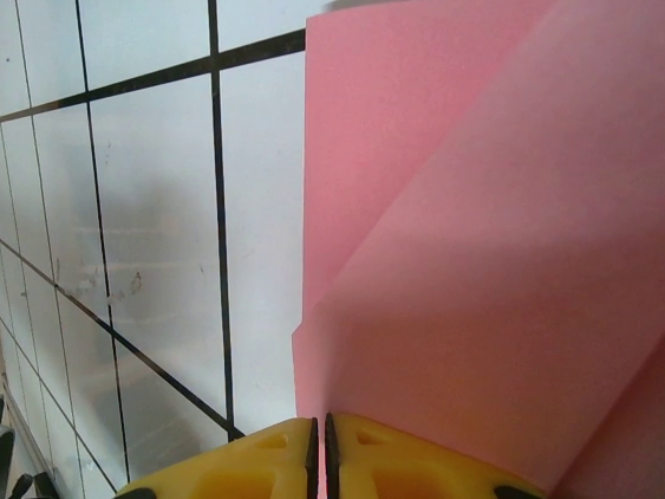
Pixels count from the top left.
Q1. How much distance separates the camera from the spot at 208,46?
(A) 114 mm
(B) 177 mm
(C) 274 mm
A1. (A) 114 mm

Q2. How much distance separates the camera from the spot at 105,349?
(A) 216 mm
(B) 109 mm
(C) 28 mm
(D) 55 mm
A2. (A) 216 mm

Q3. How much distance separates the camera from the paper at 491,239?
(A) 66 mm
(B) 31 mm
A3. (A) 66 mm

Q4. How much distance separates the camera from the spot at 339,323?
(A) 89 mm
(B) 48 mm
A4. (A) 89 mm

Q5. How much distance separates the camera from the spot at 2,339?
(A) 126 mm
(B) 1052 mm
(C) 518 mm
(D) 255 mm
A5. (C) 518 mm

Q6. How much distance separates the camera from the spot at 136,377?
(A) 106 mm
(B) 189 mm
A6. (B) 189 mm

